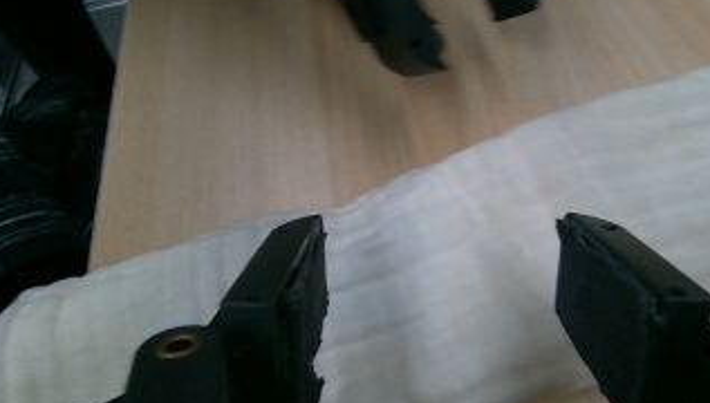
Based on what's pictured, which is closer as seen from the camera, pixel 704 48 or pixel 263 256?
pixel 263 256

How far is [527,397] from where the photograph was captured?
11.8 centimetres

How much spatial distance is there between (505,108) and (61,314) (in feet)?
0.503

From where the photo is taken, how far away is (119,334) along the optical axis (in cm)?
14.3

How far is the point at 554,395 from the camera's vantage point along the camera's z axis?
11.7 centimetres

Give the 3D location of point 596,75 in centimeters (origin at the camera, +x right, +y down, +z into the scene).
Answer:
(8.3, -4.3, 16.0)

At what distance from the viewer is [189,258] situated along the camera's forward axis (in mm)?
158

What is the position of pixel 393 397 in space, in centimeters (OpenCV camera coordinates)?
(1.0, 5.1, 12.5)

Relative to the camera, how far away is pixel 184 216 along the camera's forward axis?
0.546ft

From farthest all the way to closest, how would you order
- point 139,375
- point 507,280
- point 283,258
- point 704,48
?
1. point 704,48
2. point 507,280
3. point 283,258
4. point 139,375

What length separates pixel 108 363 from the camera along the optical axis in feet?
0.440

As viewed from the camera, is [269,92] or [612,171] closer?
[612,171]

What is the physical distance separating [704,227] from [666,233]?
0.011m

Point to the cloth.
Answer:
[554, 207]

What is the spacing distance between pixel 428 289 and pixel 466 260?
14mm

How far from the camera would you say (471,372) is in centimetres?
12.4

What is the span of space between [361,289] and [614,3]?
5.55 inches

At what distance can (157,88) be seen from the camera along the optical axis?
0.649ft
